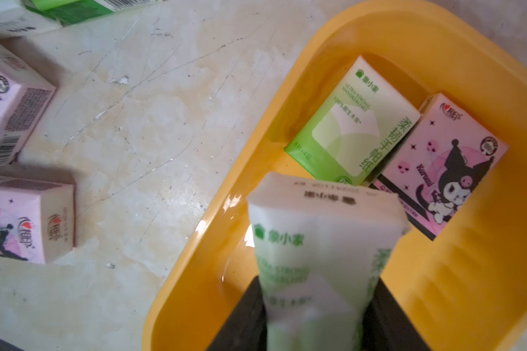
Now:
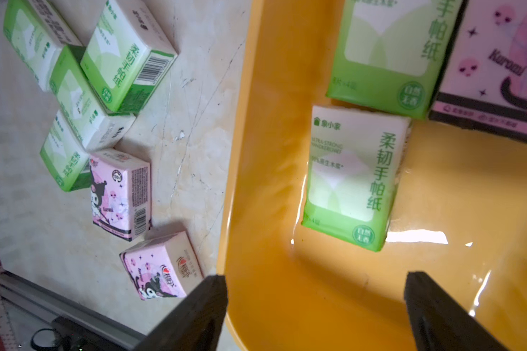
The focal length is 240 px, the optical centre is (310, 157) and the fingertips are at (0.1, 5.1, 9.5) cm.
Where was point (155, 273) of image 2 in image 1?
[4, 223]
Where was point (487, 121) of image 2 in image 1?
[403, 207]
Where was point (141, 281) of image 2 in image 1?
out of view
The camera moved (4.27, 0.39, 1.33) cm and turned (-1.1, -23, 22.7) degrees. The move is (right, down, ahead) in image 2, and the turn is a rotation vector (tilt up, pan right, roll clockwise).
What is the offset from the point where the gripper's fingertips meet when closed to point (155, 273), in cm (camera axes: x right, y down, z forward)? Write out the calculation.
Same point in image 1: (4, 223)
Lens distortion: small
Corrected for the turn = (4, 223) rotated by (1.1, 23, -22.7) degrees = (207, 266)
Disparity in x = 207 − 155 = 52 px
Pixels from centre = 207 − 310 = -103 px
Depth = (focal length × move right − pixels from centre × move ahead) / disparity = (240 × 4.27 − (-103) × 1.33) / 52 = (1024.8 − (-136.99)) / 52 = 1161.79 / 52 = 22.3 cm
Right of the camera ≈ -14.4 cm
Down from the camera ≈ 10.1 cm
From the fingertips = (right, down, depth) − fingertips = (-14.4, 10.1, 22.3) − (0.1, 5.1, 9.5) = (-14.5, 5.0, 12.8) cm
If I closed now, would that point be between the fingertips? no
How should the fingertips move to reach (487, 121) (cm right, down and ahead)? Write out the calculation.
Same point in image 1: (403, 207)
Lens distortion: small
Corrected for the turn = (403, 207) rotated by (1.1, 23, -22.7) degrees = (557, 142)
Disparity in x = 557 − 487 = 70 px
Pixels from centre = 557 − 310 = 247 px
Depth = (focal length × move right − pixels from centre × move ahead) / disparity = (240 × 4.27 − 247 × 1.33) / 70 = (1024.8 − 328.51) / 70 = 696.29 / 70 = 9.9 cm
Right of the camera = (x − centre x) × depth / focal length = (487 − 310) × 9.9 / 240 = 7.3 cm
Down from the camera = (y − centre y) × depth / focal length = (121 − 157) × 9.9 / 240 = -1.5 cm
From the fingertips = (right, down, depth) − fingertips = (7.3, -1.5, 9.9) − (0.1, 5.1, 9.5) = (7.2, -6.6, 0.4) cm
If I closed now, would that point be between the fingertips? no
